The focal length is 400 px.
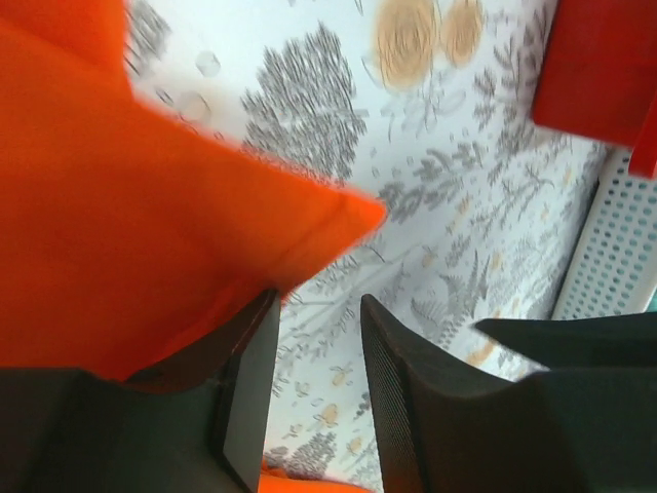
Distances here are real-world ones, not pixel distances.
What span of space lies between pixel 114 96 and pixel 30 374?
83mm

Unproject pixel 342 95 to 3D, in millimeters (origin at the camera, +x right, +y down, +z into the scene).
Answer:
(8, -60, 154)

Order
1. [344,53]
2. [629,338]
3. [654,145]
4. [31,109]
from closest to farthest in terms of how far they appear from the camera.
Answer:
[31,109] → [344,53] → [629,338] → [654,145]

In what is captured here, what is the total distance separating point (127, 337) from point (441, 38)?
17.6 cm

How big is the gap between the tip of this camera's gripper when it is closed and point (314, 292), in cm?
3.9

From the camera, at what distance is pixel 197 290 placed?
0.136 metres

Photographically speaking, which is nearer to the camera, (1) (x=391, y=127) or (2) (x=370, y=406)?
(1) (x=391, y=127)

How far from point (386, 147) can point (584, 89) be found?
141mm

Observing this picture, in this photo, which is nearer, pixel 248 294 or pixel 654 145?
pixel 248 294

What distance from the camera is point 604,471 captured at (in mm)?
28

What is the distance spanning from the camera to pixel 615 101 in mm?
219

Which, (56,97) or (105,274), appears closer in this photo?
(56,97)

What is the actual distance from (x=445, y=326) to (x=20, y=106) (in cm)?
28.6

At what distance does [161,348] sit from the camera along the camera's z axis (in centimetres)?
13.5

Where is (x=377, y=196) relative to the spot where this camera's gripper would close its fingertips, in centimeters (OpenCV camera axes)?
(2.8, -4.3, 4.3)

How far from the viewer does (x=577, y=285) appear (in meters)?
0.469

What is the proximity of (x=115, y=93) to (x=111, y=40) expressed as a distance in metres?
0.013

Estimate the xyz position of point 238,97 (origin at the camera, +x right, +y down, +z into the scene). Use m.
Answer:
(-0.026, -0.048, 0.127)

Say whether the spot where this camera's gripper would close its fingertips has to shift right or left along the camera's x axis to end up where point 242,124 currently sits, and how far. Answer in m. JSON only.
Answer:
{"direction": "left", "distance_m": 0.024}

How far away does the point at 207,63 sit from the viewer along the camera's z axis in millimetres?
116

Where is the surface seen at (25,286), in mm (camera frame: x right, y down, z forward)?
(-73, 9, 98)

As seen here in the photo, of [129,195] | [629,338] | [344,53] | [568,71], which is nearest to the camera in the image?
[129,195]

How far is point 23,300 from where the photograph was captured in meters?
0.099

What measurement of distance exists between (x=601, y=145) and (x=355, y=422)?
0.354 meters

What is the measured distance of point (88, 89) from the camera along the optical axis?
0.092 meters

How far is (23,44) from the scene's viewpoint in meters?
0.082

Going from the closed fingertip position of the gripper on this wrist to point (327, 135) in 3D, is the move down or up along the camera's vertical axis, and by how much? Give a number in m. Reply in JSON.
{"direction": "up", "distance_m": 0.063}
